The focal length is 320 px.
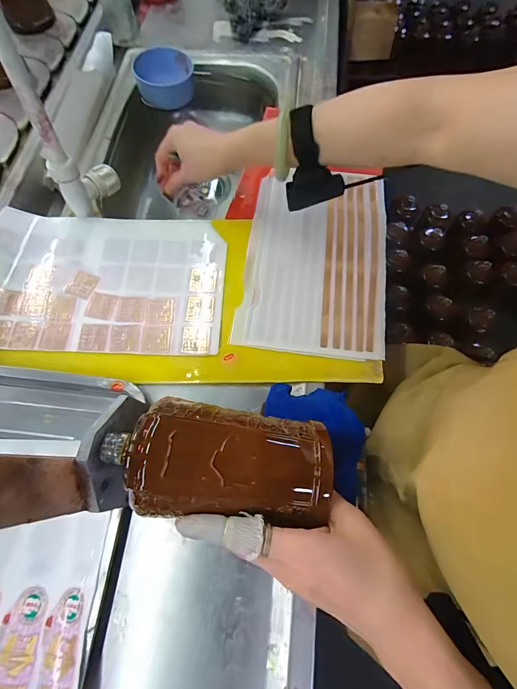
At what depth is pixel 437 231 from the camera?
3.406 ft

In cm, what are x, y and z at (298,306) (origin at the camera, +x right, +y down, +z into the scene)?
(5.4, -5.1, 42.8)

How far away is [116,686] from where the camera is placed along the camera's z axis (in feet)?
0.965

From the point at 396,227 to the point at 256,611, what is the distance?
1074 millimetres

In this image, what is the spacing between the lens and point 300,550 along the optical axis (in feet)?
0.718

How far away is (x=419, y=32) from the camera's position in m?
1.494

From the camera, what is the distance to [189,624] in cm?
31.1

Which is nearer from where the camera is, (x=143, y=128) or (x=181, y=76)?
(x=181, y=76)

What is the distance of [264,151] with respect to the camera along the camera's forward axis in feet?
1.292

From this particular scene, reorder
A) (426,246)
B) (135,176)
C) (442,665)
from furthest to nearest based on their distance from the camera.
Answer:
(426,246), (135,176), (442,665)

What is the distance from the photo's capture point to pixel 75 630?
29.8 cm

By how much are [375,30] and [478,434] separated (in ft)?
3.255

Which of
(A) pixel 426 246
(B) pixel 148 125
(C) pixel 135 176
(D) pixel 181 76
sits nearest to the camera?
(D) pixel 181 76

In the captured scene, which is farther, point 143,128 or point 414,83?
point 143,128

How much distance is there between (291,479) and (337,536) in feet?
0.162

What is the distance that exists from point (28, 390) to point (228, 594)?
327 millimetres

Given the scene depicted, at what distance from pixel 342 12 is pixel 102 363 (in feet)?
2.990

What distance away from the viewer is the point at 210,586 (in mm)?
321

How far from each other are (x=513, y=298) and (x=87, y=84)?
1210 millimetres

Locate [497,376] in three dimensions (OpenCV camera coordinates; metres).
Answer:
(0.168, 0.022, 0.223)

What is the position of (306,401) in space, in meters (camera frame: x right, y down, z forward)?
(0.051, 0.062, 0.345)

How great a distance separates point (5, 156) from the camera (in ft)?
1.684

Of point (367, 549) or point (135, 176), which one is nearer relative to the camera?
point (367, 549)
